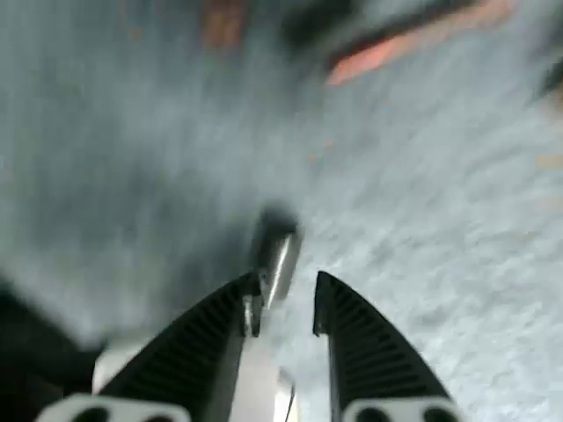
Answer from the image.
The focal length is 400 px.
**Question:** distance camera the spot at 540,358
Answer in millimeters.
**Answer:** 209 millimeters from the camera.

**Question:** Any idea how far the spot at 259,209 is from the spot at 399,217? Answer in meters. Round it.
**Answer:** My estimate is 0.06 meters.

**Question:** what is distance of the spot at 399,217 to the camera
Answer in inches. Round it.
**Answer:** Approximately 7 inches.

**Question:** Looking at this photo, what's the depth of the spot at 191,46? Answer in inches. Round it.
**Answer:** The spot at 191,46 sits about 6 inches away.

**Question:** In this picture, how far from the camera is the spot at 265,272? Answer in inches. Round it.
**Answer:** Close to 8 inches.

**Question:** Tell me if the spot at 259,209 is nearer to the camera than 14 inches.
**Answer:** Yes

